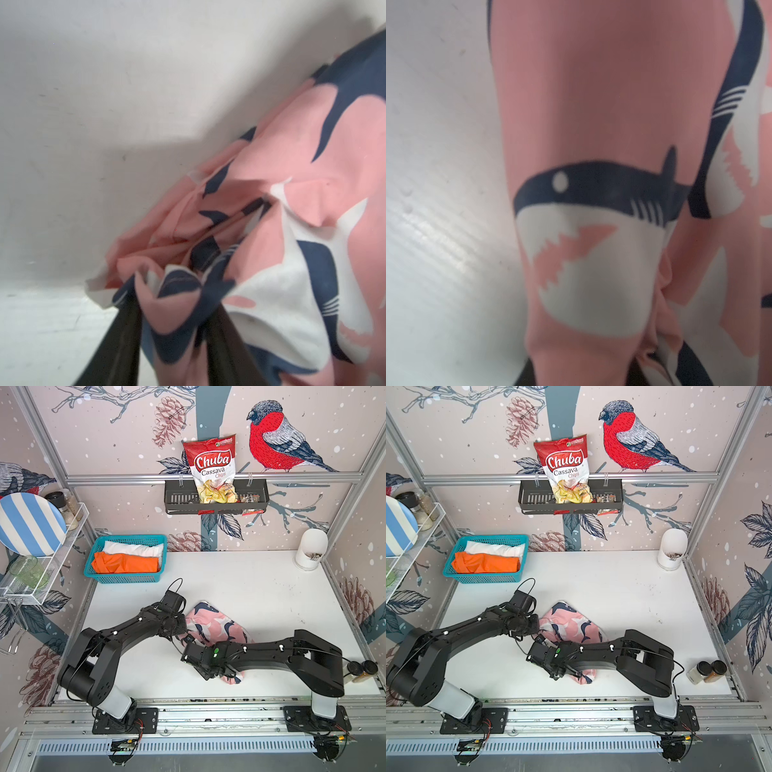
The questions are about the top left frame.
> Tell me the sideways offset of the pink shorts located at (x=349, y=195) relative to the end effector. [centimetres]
right: 10.0 cm
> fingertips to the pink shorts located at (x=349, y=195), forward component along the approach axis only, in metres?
roughly 0.052 m
